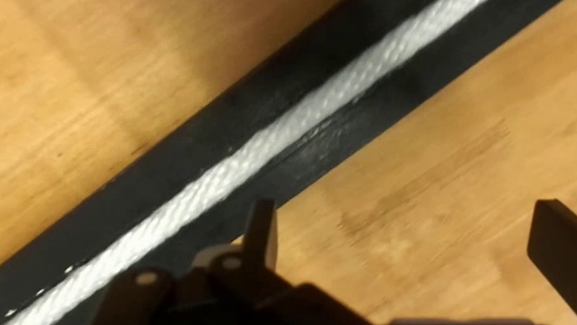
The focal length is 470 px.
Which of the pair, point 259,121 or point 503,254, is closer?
point 259,121

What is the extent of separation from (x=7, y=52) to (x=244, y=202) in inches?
6.52

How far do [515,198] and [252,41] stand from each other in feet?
0.712

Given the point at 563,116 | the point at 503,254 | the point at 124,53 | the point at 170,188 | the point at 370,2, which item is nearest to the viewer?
the point at 370,2

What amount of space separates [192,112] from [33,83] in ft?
0.305

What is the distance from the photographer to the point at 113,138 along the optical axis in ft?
1.008

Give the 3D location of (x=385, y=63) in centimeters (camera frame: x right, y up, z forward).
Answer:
(5.1, 5.1, 24.4)

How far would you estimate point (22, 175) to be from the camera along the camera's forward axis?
31.2cm

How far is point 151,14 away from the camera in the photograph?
0.933 ft

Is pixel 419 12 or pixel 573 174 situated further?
pixel 573 174

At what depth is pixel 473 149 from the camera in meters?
0.323

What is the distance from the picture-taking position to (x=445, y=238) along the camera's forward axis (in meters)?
0.344

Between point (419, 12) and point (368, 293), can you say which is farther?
point (368, 293)

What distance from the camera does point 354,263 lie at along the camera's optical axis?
0.346 m

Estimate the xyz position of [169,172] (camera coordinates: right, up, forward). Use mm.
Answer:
(-63, -5, 257)

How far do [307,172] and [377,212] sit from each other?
96 millimetres

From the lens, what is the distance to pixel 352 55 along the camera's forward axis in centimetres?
24.2

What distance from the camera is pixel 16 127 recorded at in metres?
0.302

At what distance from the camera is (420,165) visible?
32.4cm

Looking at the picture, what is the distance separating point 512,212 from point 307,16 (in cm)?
20.5

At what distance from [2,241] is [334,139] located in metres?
0.234

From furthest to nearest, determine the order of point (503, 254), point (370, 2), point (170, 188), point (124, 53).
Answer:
point (503, 254) > point (124, 53) > point (170, 188) > point (370, 2)

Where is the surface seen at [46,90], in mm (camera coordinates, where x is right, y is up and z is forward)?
(-145, 44, 296)
